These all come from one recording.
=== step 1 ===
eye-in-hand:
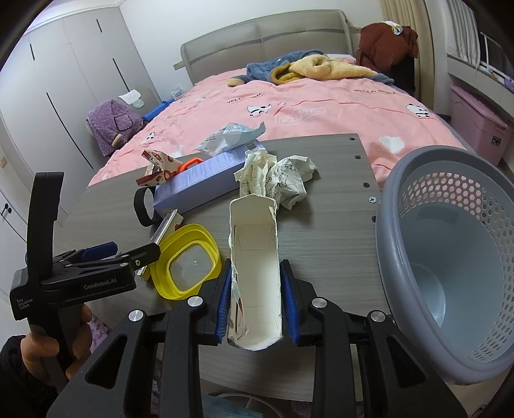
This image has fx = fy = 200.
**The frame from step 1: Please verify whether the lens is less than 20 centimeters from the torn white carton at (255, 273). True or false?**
True.

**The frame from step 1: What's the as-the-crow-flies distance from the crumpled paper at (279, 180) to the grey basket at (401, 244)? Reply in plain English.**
~11.5 centimeters

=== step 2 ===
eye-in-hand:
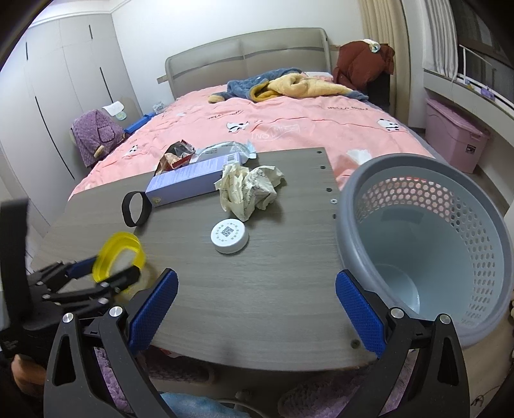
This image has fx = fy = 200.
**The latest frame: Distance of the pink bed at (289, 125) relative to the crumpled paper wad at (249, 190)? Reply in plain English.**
Close to 38.7 centimeters.

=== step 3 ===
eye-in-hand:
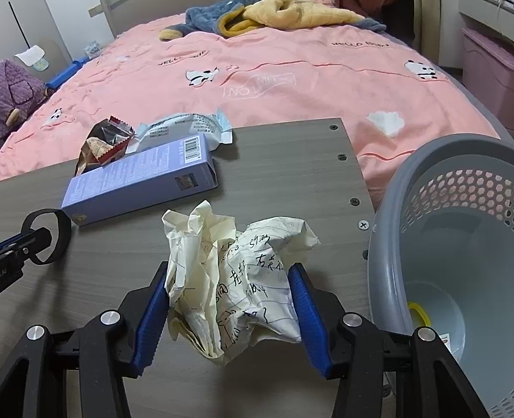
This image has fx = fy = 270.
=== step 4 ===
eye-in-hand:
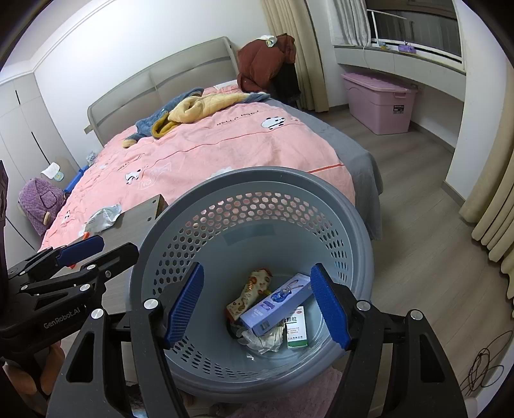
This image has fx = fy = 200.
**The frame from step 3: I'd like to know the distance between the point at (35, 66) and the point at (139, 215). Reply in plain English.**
Somewhere around 215.5 centimeters.

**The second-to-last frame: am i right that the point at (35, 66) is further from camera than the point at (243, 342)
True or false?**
True.

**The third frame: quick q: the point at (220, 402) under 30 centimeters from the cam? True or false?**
True.

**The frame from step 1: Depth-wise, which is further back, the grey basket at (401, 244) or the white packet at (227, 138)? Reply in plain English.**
My answer is the white packet.

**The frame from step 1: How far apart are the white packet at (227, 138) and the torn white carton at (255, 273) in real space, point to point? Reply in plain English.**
Just about 18.8 centimeters.

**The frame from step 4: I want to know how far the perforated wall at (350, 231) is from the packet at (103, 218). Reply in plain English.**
Estimated: 42.4 centimeters.

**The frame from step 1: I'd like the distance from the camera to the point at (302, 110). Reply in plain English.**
Its depth is about 44.5 centimeters.

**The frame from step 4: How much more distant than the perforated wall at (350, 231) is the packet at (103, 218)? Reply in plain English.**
Close to 15.0 centimeters.

